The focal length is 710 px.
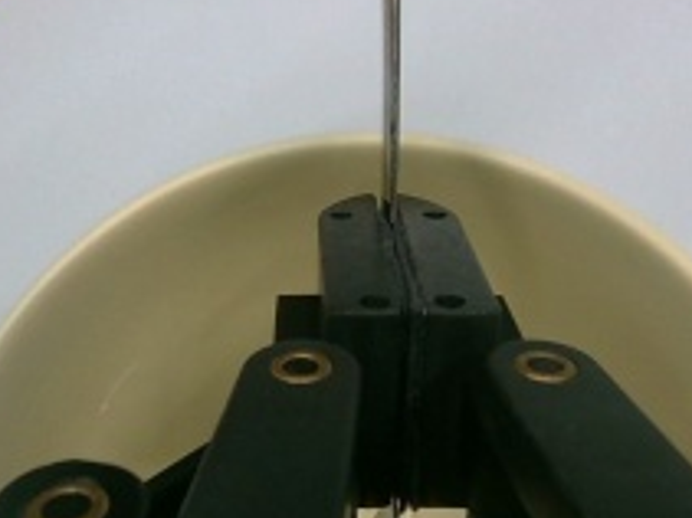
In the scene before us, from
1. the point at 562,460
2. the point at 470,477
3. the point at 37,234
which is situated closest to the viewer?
the point at 562,460

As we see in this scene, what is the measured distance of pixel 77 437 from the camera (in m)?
0.12

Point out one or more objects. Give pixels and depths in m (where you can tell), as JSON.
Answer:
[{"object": "cream bowl", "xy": [136, 303], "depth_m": 0.120}, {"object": "thin metal utensil handle", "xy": [391, 44]}]

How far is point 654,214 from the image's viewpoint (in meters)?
0.17

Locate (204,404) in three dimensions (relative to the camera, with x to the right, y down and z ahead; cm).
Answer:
(-2.8, 2.9, 14.1)

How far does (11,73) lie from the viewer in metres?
0.21

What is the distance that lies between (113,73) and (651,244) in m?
0.17

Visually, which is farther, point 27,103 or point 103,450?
point 27,103

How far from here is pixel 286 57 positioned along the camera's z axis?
0.20 meters

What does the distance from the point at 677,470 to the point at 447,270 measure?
0.126 ft

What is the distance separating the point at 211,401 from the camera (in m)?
0.14

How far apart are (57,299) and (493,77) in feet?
0.43

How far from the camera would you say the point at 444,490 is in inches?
3.50

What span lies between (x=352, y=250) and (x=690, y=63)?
135mm

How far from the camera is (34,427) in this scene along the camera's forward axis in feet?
0.37

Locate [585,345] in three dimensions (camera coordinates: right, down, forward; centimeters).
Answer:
(3.9, 1.4, 11.6)

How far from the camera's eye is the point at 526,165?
0.348ft
